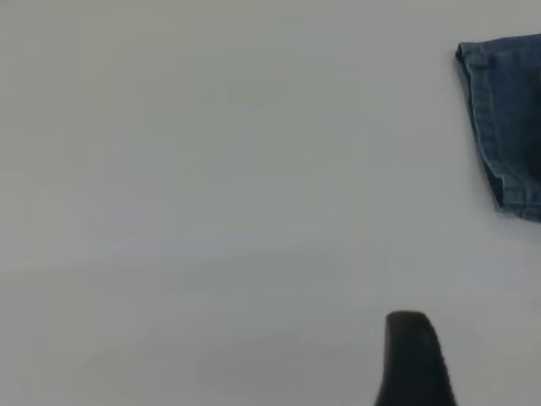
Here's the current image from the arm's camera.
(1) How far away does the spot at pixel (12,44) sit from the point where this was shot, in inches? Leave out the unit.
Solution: 25.6
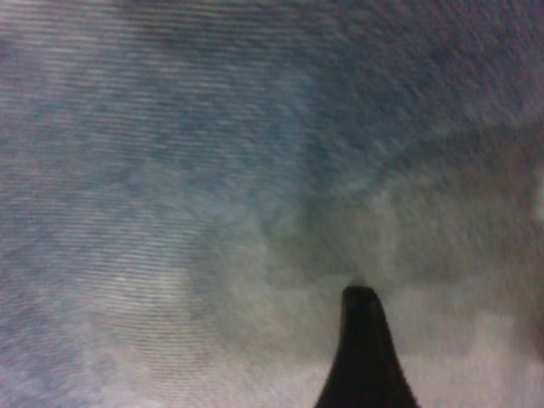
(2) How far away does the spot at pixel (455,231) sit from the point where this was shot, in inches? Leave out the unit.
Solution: 4.8
